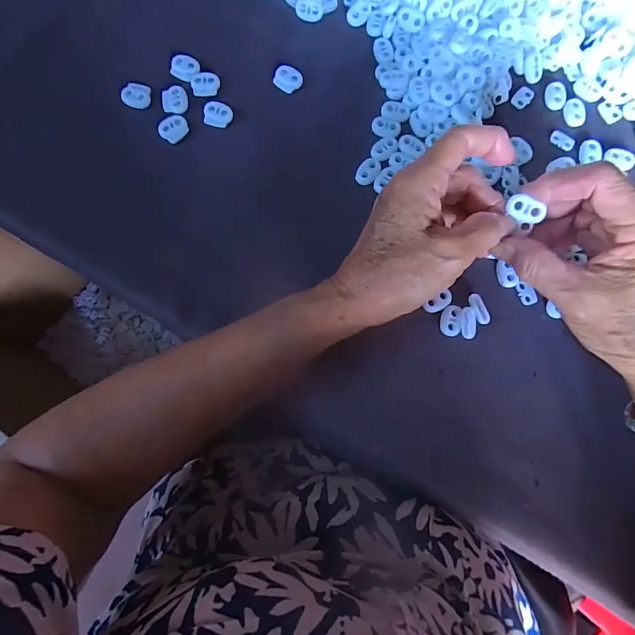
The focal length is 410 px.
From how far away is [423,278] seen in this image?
223 millimetres

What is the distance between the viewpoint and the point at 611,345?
227 mm

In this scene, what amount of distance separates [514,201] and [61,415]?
300 millimetres

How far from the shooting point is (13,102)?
0.303m

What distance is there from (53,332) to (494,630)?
0.853m

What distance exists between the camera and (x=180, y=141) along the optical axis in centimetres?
31.5

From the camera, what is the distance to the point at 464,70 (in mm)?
311

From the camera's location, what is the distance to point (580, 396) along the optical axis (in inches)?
11.31

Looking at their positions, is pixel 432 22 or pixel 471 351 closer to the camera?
pixel 471 351

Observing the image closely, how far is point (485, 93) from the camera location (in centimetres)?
32.2

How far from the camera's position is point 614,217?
0.693 ft

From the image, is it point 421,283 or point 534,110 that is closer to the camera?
point 421,283

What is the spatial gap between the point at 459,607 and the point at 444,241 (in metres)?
0.221

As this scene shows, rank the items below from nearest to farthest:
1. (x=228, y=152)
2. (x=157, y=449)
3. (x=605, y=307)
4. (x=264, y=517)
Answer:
(x=605, y=307) → (x=157, y=449) → (x=264, y=517) → (x=228, y=152)

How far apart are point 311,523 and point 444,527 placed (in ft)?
0.297

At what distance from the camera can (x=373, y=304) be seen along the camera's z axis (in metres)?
0.226

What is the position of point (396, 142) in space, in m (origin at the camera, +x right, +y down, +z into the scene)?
(0.061, -0.135, 0.316)

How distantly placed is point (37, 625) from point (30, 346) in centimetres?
73.2

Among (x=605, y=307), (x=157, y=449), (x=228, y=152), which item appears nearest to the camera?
(x=605, y=307)

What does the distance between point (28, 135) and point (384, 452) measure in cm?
34.7

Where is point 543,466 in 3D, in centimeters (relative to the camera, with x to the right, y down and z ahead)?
(15.6, 10.3, 28.4)

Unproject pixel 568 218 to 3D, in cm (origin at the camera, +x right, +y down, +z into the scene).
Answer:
(15.5, -6.1, 25.3)

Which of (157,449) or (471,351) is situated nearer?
(157,449)
